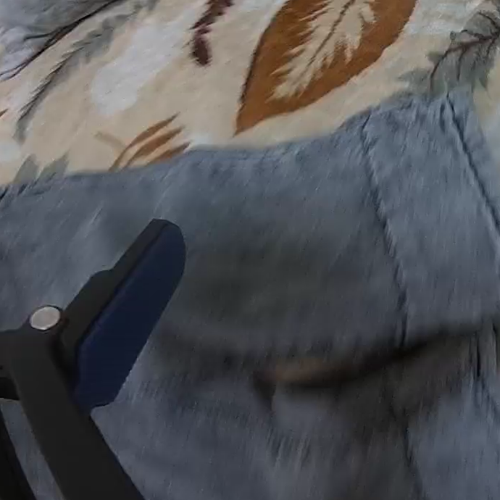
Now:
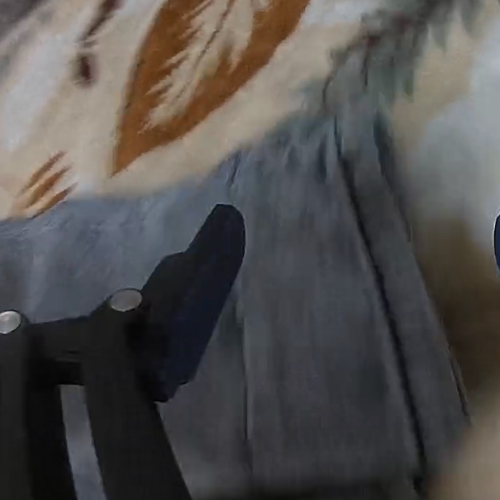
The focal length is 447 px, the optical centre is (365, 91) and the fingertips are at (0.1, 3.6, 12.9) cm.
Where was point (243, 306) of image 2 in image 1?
[385, 208]
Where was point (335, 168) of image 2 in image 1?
[451, 123]
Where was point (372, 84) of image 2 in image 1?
[462, 76]
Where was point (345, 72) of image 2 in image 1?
[446, 66]
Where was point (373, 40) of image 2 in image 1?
[465, 47]
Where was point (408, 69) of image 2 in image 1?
[483, 70]
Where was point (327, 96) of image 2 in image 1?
[433, 81]
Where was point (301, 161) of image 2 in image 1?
[426, 117]
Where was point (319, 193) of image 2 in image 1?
[440, 137]
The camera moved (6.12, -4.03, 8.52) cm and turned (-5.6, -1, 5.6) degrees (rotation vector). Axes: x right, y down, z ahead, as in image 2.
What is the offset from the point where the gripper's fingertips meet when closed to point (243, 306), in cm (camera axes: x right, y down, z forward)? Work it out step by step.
In image 1: (385, 208)
Lens distortion: too large to triangulate
Depth ≈ 13.6 cm
Right of the camera ≈ -4.2 cm
Down from the camera ≈ 7.4 cm
From the fingertips = (right, down, depth) − fingertips = (-4.2, 7.4, 13.6) − (0.1, 3.6, 12.9) = (-4.3, 3.8, 0.7) cm
Between the fingers? no
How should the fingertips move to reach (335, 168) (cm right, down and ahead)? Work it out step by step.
In image 1: (451, 123)
Lens distortion: small
Without the rotation = (451, 123) rotated by (5.6, 1, -5.6) degrees = (460, 70)
Parallax in x = 460 − 335 = 125 px
Pixels from centre = 460 − 365 = 95 px
Depth = (focal length × move right − pixels from centre × move ahead) / parallax = (447 × 6.12 − 95 × 8.52) / 125 = (2735.64 − 809.4) / 125 = 1926.24 / 125 = 15.4 cm
Right of the camera = (x − centre x) × depth / focal length = (335 − 365) × 15.4 / 447 = -1.0 cm
Down from the camera = (y − centre y) × depth / focal length = (168 − 91) × 15.4 / 447 = 2.7 cm
From the fingertips = (right, down, depth) − fingertips = (-1.0, 2.7, 15.4) − (0.1, 3.6, 12.9) = (-1.1, -0.9, 2.5) cm
Between the fingers? no
